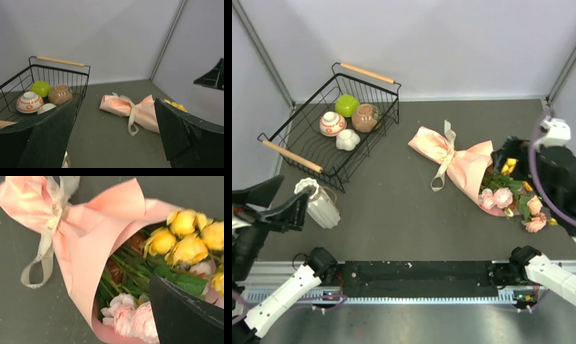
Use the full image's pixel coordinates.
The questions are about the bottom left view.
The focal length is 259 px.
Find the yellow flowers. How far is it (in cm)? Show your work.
Pixel: (211, 247)
Endpoints: (215, 221), (215, 250)
Span in the image = 250 - 221 = 29 px
True span: about 4.2 cm
Depth = focal length * true span / span in the image = 259 * 4.2 / 29 = 37.5 cm
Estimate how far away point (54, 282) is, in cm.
49.5
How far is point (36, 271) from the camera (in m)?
0.513
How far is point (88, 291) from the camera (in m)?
0.368
